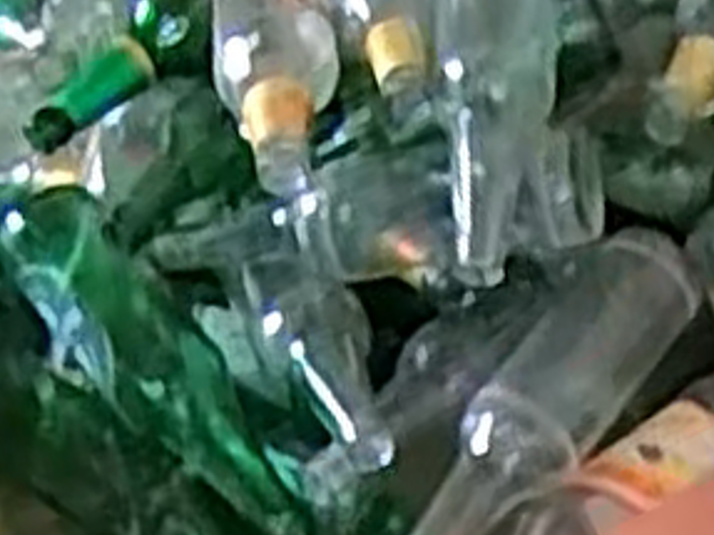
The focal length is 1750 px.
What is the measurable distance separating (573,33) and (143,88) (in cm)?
29.7

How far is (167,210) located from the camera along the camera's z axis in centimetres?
113.1

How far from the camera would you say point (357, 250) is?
3.513 feet

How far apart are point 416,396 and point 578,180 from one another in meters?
0.163

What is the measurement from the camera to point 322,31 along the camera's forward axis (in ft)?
3.488

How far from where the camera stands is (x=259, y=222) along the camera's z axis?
106.9cm

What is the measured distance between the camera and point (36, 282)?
1.095 m

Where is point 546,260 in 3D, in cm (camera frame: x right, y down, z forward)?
(11.7, -0.5, 107.7)

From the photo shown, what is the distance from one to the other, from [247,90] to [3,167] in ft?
0.869

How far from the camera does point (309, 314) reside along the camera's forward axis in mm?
1068

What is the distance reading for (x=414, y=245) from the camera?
3.486ft

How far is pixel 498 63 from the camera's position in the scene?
102.4 centimetres

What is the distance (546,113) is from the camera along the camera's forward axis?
1.016 metres

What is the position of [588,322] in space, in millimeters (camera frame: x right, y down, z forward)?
(140, 33, 1054)

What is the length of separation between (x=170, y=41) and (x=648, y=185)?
1.146ft

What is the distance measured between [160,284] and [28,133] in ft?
0.414

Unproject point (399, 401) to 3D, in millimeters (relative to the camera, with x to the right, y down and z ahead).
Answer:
(26, 79, 1049)

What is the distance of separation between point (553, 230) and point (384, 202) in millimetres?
139
